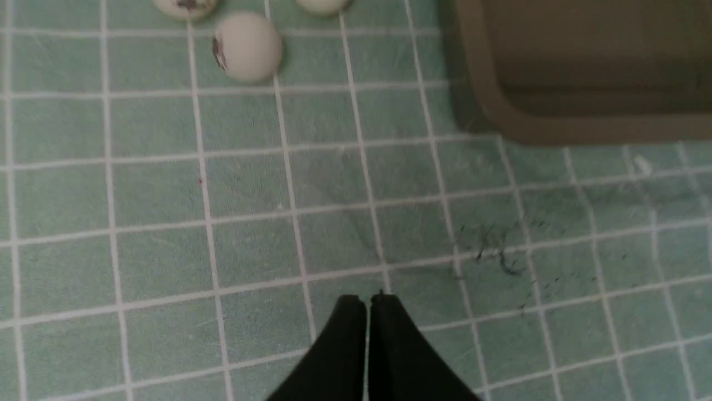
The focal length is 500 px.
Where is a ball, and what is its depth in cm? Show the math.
Position in the image: (248, 49)
Endpoints: (213, 38), (282, 55)
Size in the image = √((282 - 213)² + (55 - 38)²) = 71 px
True size ≈ 3.8 cm
Distance from the camera = focal length · true size / size in the image = 500 · 3.8 / 71 = 26.8 cm
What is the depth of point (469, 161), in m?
0.32
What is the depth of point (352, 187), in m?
0.30
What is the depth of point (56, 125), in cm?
26.9
